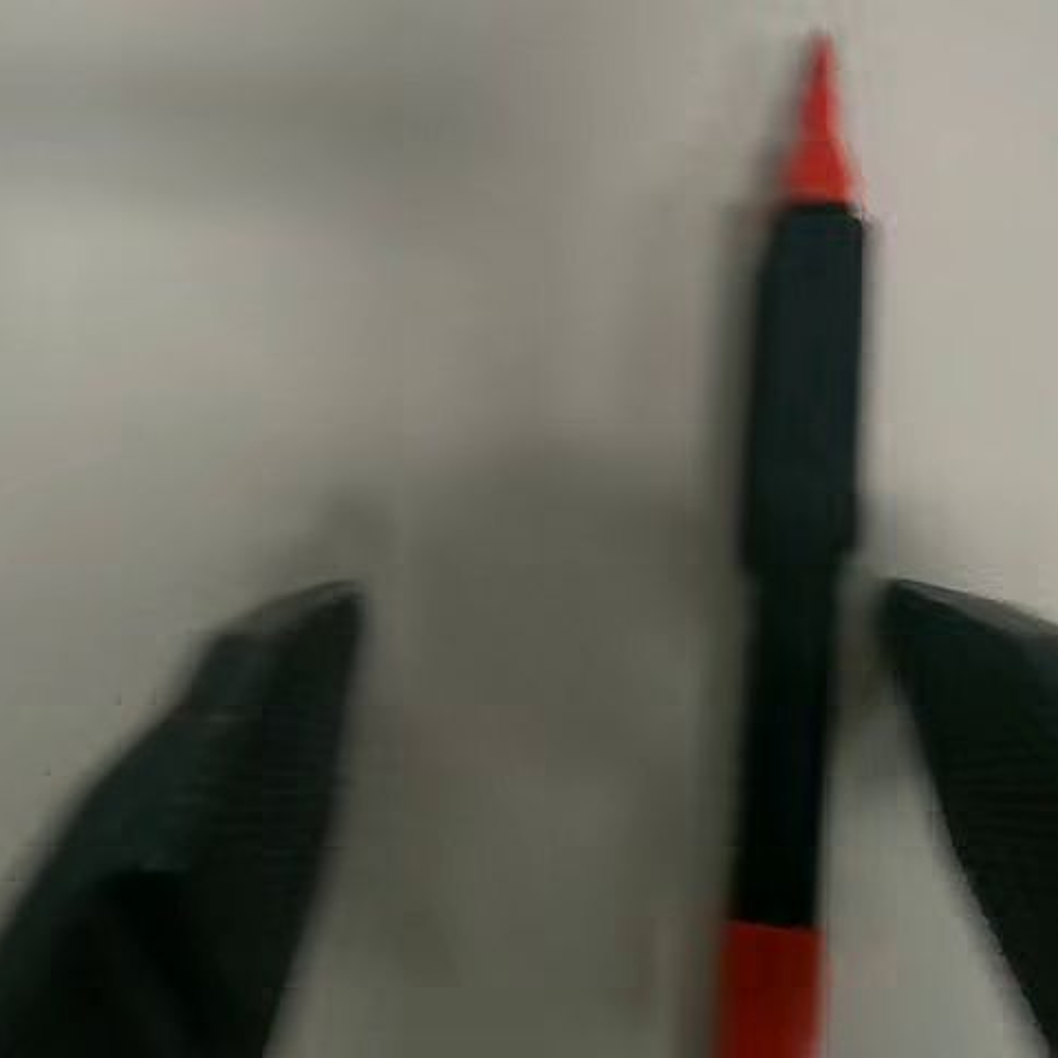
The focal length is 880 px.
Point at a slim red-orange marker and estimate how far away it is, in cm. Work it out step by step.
Position in the image: (801, 452)
Opposite edges: (743, 546), (849, 551)
Size in the image = √((849 - 743)² + (551 - 546)²) = 106 px
Physical size ≈ 1.2 cm
Distance = focal length × physical size / size in the image = 880 × 1.2 / 106 = 10.0 cm
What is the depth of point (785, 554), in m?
0.104
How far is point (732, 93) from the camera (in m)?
0.117
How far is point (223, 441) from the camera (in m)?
0.110
